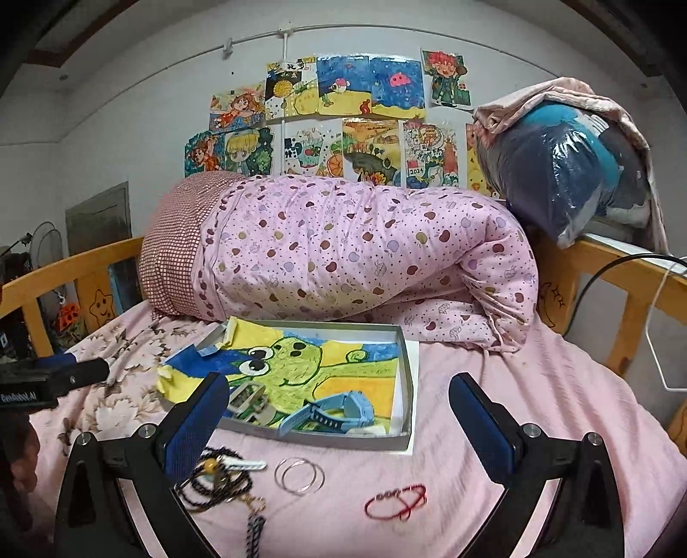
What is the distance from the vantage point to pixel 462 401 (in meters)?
0.092

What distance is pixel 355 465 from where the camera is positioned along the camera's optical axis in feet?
0.793

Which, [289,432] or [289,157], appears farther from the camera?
[289,157]

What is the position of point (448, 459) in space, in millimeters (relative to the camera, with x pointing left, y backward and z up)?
(-117, -229, -172)

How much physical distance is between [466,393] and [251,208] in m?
0.575

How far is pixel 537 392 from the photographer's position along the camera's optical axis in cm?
27.4

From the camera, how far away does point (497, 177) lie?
0.528m

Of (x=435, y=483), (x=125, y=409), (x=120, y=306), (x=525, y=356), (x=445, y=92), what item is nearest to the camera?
(x=435, y=483)

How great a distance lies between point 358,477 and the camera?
228mm

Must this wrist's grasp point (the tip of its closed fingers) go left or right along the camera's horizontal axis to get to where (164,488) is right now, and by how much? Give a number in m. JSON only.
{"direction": "left", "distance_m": 0.045}

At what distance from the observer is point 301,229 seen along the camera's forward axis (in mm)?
495

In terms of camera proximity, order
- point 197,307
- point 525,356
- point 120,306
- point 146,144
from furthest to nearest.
point 120,306 > point 146,144 > point 197,307 > point 525,356

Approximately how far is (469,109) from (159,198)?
1679 mm

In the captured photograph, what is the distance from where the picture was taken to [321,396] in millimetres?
353

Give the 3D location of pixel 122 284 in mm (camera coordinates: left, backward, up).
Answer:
(1449, -1329, 98)

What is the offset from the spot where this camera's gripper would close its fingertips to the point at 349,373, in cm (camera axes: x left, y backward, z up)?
(-1.6, -27.1, -7.9)

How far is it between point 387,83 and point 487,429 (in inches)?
53.29

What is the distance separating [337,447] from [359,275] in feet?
0.895

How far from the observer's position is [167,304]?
555mm

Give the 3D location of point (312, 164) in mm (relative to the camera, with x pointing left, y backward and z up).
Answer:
(119, -1070, 606)

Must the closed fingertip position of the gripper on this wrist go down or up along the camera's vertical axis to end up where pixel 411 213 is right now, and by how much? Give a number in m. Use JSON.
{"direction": "up", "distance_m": 0.183}

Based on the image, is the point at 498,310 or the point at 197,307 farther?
the point at 197,307

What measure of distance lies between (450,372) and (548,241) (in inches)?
14.10

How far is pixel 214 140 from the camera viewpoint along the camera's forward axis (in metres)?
1.024

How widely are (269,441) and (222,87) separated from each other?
1496 mm

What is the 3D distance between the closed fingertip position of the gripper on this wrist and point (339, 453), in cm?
18.8

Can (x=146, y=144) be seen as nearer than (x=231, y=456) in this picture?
No
